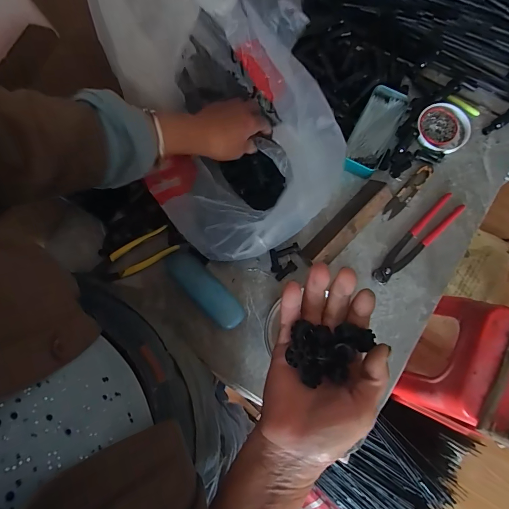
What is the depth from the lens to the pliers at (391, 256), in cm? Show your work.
Opposite edges: (451, 195), (372, 275)
Physical size across the line of sight ≈ 18.7 cm
Apparent size = sqrt((451 - 372)^2 + (275 - 195)^2) = 112 px
Focal length ≈ 340 px
Distance from the camera = focal length * physical size / apparent size = 340 * 18.7 / 112 = 56.8 cm
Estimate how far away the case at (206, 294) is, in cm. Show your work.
Opposite edges: (171, 254), (238, 325)
Physical size across the line of sight ≈ 15.6 cm
Apparent size = sqrt((238 - 171)^2 + (325 - 254)^2) = 98 px
Distance from the camera = focal length * physical size / apparent size = 340 * 15.6 / 98 = 54.1 cm
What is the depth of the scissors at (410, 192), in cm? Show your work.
Opposite edges: (431, 166), (386, 217)
Physical size across the line of sight ≈ 11.8 cm
Apparent size = sqrt((431 - 386)^2 + (217 - 166)^2) = 68 px
Distance from the camera = focal length * physical size / apparent size = 340 * 11.8 / 68 = 59.0 cm
